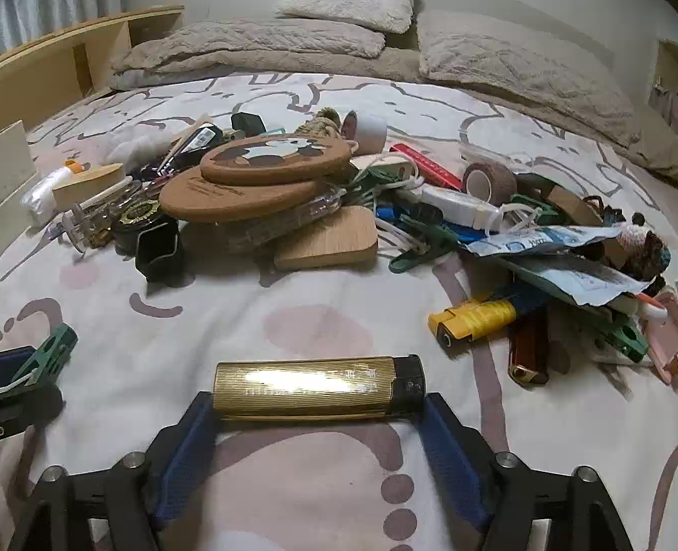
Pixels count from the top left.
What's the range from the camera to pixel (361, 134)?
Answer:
0.242 m
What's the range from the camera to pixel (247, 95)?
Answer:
0.473 m
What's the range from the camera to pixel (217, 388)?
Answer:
0.101 m
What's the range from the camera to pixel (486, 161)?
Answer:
0.218 m
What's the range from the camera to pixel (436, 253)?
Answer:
0.175 m
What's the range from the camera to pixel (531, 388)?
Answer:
0.114 m
